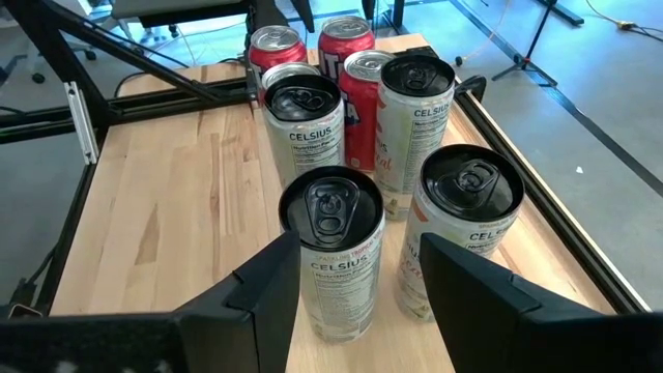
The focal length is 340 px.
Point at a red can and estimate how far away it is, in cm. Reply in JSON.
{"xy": [365, 62], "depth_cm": 32.3}
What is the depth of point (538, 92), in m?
2.111
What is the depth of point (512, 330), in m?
0.061
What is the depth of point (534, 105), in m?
2.029
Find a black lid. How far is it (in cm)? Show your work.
Pixel: (303, 97)
Opposite edges: (265, 97), (340, 97)
Size in the image = 340 - 265 = 75 px
Physical size ≈ 5.3 cm
Distance from the camera = focal length * physical size / size in the image = 340 * 5.3 / 75 = 24.0 cm
